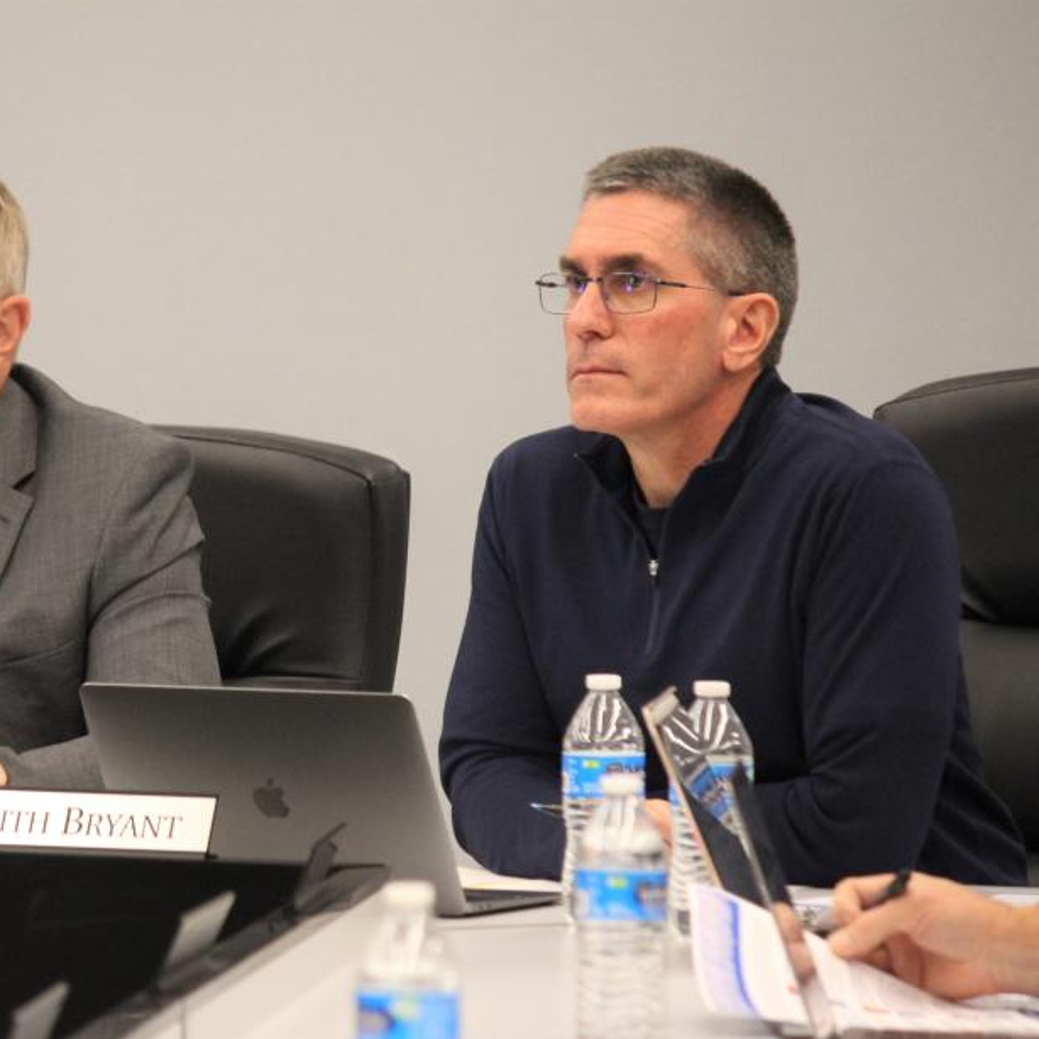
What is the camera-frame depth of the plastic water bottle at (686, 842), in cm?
458.7
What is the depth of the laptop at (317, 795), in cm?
431.4
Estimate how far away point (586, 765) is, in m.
4.562
